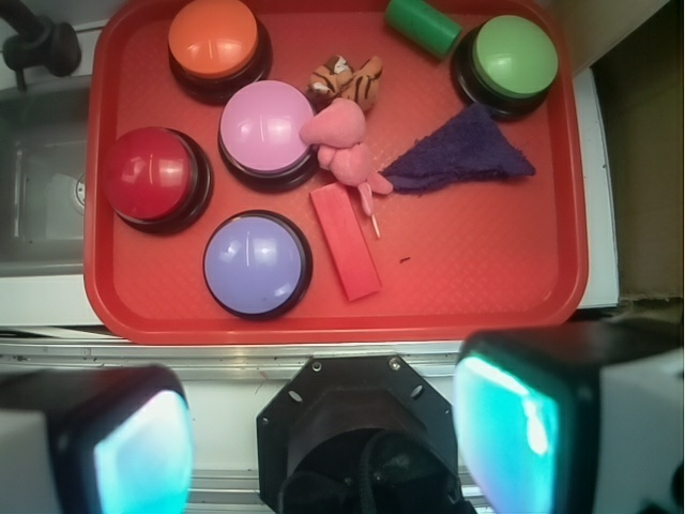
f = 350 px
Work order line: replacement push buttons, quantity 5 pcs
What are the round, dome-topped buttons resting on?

They are resting on a red plastic tray.

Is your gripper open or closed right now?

My gripper is open, with a wide gap between its fingers.

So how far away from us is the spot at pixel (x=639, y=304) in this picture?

That's 11.3 in.

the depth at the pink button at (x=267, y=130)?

About 10.0 in from the camera.

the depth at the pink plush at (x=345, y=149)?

That's 9.9 in.

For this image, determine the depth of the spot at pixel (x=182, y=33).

About 10.2 in from the camera.

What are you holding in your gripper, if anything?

Nothing

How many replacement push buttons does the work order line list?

5 pcs

